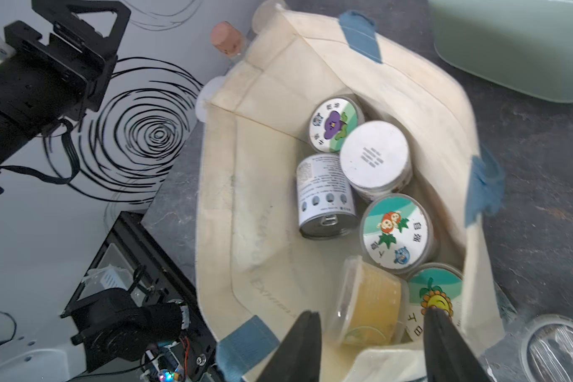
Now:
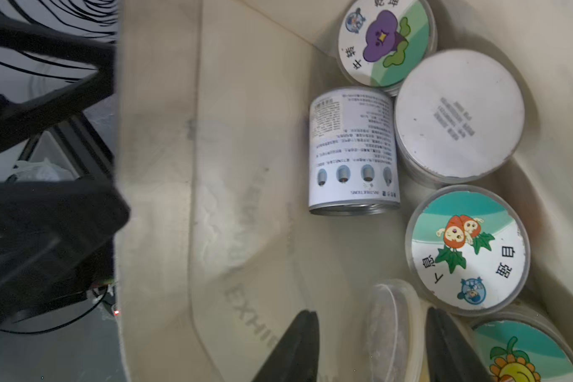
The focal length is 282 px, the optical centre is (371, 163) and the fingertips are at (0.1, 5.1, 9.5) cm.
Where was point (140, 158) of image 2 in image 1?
[209, 196]
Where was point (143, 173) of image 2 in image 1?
[210, 203]
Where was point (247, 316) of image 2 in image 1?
[264, 293]
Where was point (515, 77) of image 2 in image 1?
[400, 129]
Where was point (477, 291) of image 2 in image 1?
[404, 255]
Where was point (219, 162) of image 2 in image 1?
[245, 198]
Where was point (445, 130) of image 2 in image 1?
[367, 163]
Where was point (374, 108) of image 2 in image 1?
[332, 163]
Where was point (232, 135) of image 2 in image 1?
[252, 184]
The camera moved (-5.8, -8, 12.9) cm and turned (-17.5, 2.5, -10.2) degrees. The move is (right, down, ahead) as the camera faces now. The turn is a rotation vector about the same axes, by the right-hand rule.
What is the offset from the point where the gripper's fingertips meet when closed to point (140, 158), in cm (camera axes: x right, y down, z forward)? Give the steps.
In image 1: (209, 196)
Lens distortion: small, but non-square pixels can throw off triangulation
Depth by eye ≈ 13.3 cm
Right of the camera = (x − centre x) × depth ÷ focal length = (140 − 371) × 13.3 ÷ 282 = -10.9 cm
Down from the camera = (y − centre y) × depth ÷ focal length = (158 − 163) × 13.3 ÷ 282 = -0.2 cm
Offset = (right, down, depth) − fingertips = (-10.9, -0.2, 13.3) − (0.1, 5.1, 9.5) = (-11.0, -5.3, 3.8) cm
Between the fingers? no
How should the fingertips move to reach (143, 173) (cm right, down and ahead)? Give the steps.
In image 1: (210, 203)
Lens distortion: small
Corrected for the turn = (210, 203) rotated by (17.5, -2.5, 10.2) degrees = (193, 85)
Parallax in y = 85 − 173 = -88 px
Pixels from centre = 85 − 163 = -78 px
Depth = (focal length × move down − pixels from centre × move ahead) ÷ parallax = (282 × (-8) − (-78) × 12.9) ÷ (-88) = (-2256 − (-1006.2)) ÷ (-88) = -1249.8 ÷ (-88) = 14.2 cm
Right of the camera = (x − centre x) × depth ÷ focal length = (143 − 371) × 14.2 ÷ 282 = -11.5 cm
Down from the camera = (y − centre y) × depth ÷ focal length = (173 − 163) × 14.2 ÷ 282 = 0.5 cm
Offset = (right, down, depth) − fingertips = (-11.5, 0.5, 14.2) − (0.1, 5.1, 9.5) = (-11.6, -4.6, 4.7) cm
Between the fingers? no
